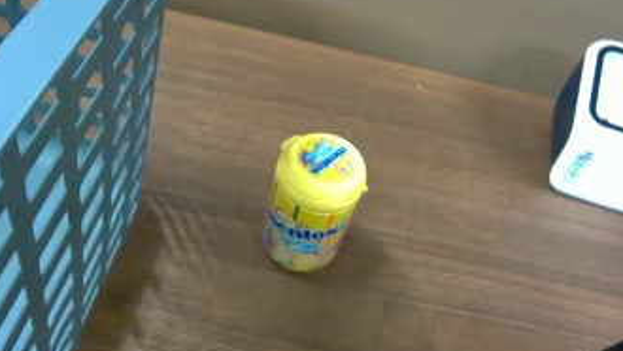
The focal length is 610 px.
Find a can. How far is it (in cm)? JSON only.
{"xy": [319, 187], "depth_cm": 37.1}
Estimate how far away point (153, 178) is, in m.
0.478
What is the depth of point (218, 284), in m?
0.423
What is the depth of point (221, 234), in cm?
45.1
